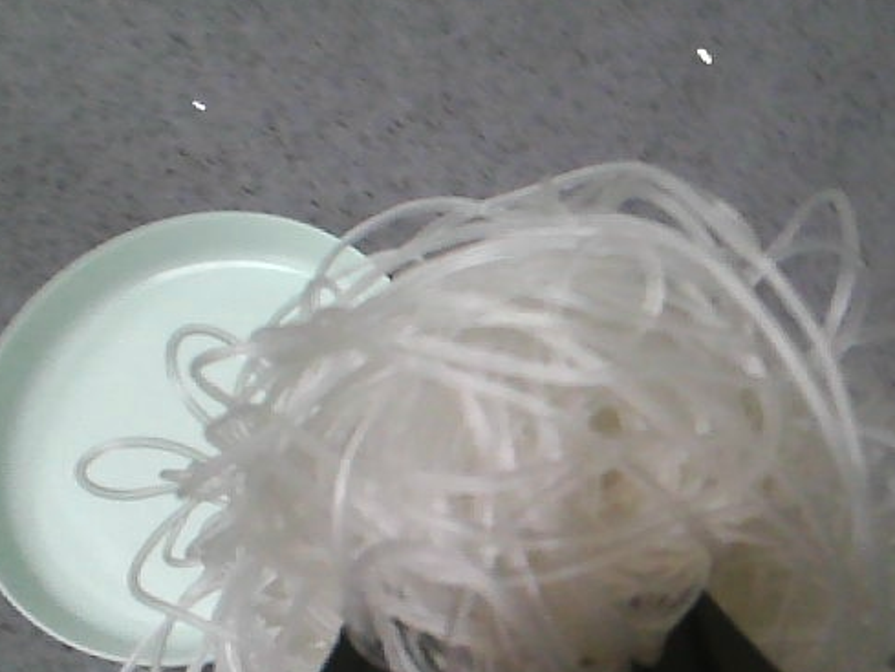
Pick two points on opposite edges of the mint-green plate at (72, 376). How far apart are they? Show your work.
Physical span ≈ 17.1 cm
Opposite edges: (18, 609), (201, 215)
Apparent span = sqrt((201 - 18)^2 + (609 - 215)^2) = 434 px
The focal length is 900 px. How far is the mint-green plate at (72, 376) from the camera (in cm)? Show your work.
Depth = focal length * physical span / apparent span = 900 * 17.1 / 434 = 35.5 cm
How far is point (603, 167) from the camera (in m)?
0.41
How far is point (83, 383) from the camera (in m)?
0.38
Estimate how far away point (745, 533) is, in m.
0.11
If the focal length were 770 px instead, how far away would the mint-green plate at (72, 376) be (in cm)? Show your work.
Depth = focal length * physical span / apparent span = 770 * 17.1 / 434 = 30.3 cm
